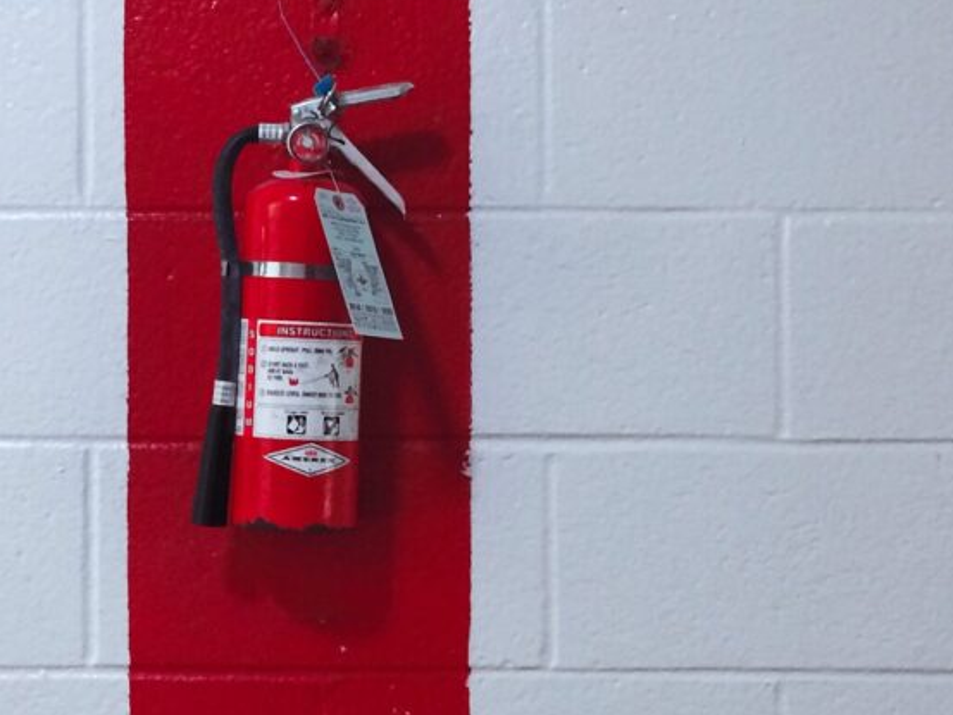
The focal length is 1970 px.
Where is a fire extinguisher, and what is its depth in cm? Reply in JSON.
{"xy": [288, 326], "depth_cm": 164.6}
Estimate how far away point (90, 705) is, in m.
1.757
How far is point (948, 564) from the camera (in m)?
1.756
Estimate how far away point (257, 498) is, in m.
1.654
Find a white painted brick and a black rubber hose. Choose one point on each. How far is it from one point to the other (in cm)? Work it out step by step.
White painted brick: pixel (771, 99), depth ~ 176.1 cm
Black rubber hose: pixel (224, 341), depth ~ 168.3 cm
Difference in the image plane ~ 53.1 cm
Depth difference = 176.1 - 168.3 = 7.8 cm
Total distance = sqrt(difference in the image plane**2 + depth difference**2) = sqrt(53.1**2 + 7.8**2) = 53.7 cm
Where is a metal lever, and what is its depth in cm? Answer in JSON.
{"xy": [330, 133], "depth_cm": 168.4}
